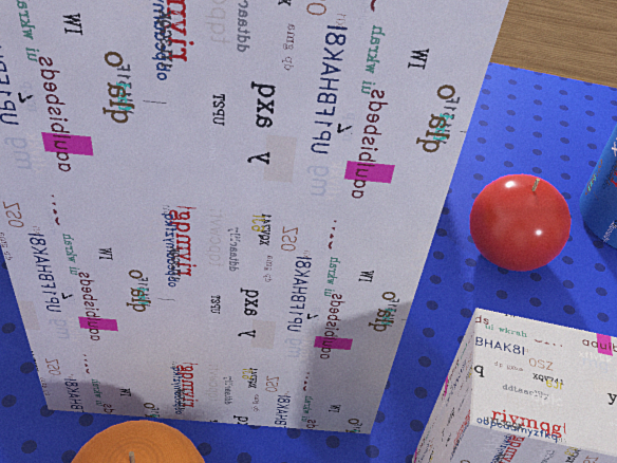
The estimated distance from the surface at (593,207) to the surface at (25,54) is 454 mm.
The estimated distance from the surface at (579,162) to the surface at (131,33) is 495 mm.
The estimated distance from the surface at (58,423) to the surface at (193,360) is 103 mm.
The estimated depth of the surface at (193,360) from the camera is 419 mm.
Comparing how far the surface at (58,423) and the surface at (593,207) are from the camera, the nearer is the surface at (58,423).
